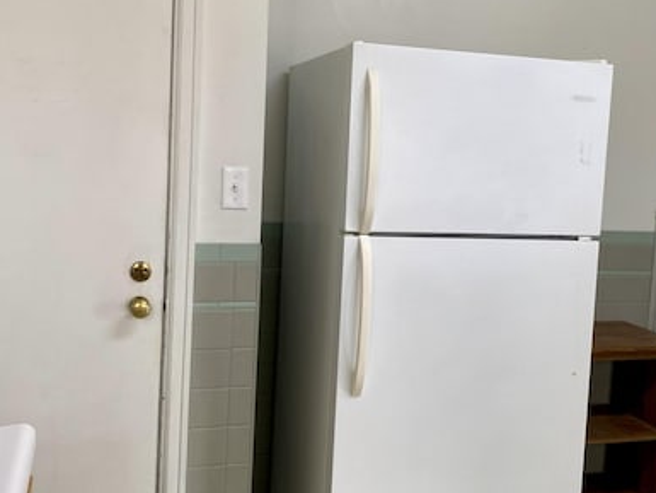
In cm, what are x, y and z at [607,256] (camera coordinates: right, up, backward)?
(109, -4, -299)

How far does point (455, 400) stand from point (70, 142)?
1184 millimetres

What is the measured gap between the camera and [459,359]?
2079mm

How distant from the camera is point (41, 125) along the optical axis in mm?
1947

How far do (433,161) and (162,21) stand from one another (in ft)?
2.51

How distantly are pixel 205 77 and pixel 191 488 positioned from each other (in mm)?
1085

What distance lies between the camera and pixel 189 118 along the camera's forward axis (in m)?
2.01

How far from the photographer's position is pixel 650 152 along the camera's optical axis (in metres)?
2.97

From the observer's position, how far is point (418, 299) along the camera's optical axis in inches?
79.8

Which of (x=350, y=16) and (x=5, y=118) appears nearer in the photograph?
(x=5, y=118)

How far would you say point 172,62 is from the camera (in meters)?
2.00

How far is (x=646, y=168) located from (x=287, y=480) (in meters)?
1.78

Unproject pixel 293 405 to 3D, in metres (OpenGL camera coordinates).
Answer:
(-0.10, -0.48, -2.41)

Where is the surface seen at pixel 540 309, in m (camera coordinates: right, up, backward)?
(0.58, -0.17, -2.12)

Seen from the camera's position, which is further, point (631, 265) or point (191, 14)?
point (631, 265)

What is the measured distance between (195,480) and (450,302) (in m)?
0.83

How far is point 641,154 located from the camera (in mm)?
2968

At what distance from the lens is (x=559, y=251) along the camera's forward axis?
211cm

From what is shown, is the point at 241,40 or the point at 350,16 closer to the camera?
the point at 241,40

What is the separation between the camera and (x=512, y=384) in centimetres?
213

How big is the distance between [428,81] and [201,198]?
656 millimetres
